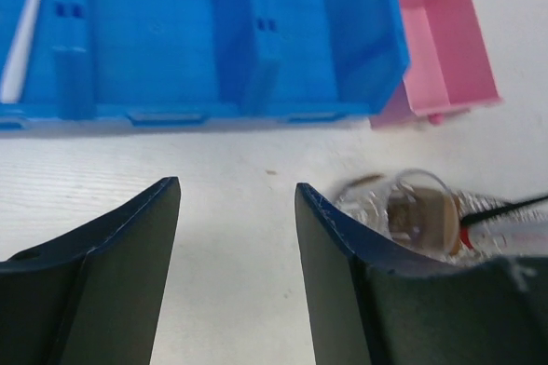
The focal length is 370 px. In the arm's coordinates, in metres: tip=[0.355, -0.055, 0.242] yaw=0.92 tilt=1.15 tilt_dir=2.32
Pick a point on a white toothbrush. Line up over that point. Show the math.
White toothbrush: at (26, 12)
Spot straight below the gripper: (162, 213)
Gap right in the picture ≈ -0.139 m
Gap up in the picture ≈ 0.179 m
Picture right, in the arm's axes = (cos(yaw), sin(yaw)) = (cos(0.92), sin(0.92)) = (0.606, 0.796)
Picture up, in the arm's axes = (-sin(yaw), cos(yaw)) = (-0.796, 0.606)
Move = gap right × picture right + gap up × picture up = -0.139 × (0.606, 0.796) + 0.179 × (-0.796, 0.606) = (-0.227, -0.002) m
Target = tip + move = (0.355, -0.055) + (-0.227, -0.002) = (0.128, -0.057) m
Distance to move = √((-0.227)² + (-0.002)²) = 0.227 m
Lined up before moving (within 0.02 m)? 0.227 ≥ 0.02, so no
